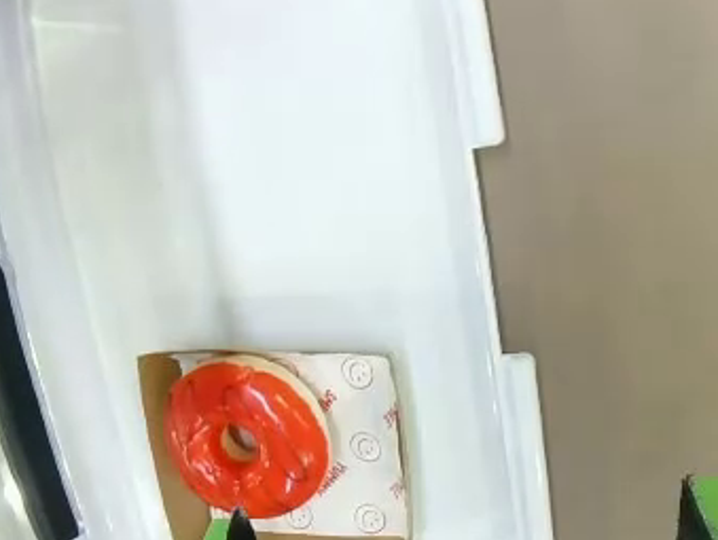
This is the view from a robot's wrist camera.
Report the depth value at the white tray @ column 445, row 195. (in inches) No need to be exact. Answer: about 14 inches
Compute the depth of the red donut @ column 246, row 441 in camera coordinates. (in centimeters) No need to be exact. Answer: about 40 centimeters
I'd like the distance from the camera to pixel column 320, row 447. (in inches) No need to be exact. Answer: about 15 inches
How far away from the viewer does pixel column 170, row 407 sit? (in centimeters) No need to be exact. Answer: about 40 centimeters
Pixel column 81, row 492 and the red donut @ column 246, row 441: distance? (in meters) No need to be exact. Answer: about 0.14 meters
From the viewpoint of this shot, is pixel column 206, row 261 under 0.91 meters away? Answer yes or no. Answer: yes
